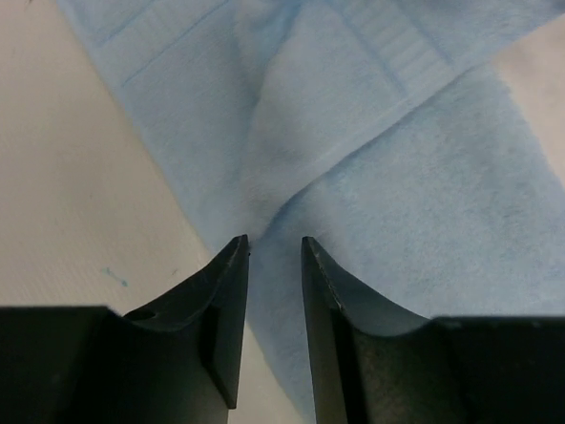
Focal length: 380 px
- the light blue towel @ 322,101 left or right of hand: right
- tool tip to the light blue towel @ 322,101 along axis: 55 millimetres
